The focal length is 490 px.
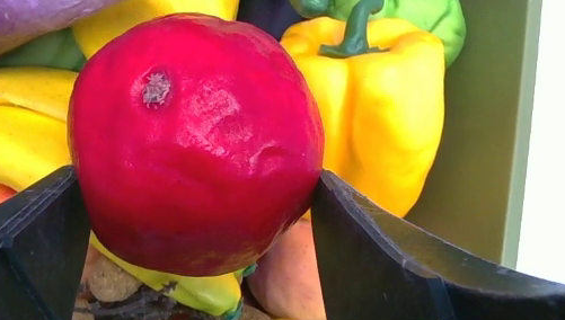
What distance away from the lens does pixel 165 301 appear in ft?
0.559

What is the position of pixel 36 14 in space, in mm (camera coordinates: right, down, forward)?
(-77, -46, 142)

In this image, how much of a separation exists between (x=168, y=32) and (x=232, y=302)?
0.099 meters

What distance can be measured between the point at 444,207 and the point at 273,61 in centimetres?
13.9

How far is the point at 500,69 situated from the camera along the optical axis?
8.73 inches

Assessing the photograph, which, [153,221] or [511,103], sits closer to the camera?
[153,221]

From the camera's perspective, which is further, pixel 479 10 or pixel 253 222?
pixel 479 10

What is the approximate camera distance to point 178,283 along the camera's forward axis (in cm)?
16.1

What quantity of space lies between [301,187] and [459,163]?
0.418 feet

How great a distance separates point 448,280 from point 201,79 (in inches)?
2.58

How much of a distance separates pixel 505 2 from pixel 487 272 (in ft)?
0.610

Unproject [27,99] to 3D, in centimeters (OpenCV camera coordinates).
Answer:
(-9.7, -2.3, 17.4)

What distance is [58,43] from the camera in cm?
19.8

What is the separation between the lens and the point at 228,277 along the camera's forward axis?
17.2 centimetres

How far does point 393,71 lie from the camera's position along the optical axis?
0.554 feet

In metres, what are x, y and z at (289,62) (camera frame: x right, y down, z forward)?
(0.001, -0.026, 0.129)

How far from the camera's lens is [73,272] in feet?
0.409

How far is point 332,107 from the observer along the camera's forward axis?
6.78 inches

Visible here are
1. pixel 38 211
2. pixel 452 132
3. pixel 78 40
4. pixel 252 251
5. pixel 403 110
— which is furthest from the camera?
pixel 452 132

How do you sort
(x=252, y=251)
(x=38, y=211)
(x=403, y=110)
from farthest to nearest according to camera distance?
(x=403, y=110) > (x=252, y=251) > (x=38, y=211)

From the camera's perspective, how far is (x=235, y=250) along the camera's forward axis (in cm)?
12.3

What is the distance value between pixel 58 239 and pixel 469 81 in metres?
0.196

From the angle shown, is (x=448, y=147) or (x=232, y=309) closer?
(x=232, y=309)
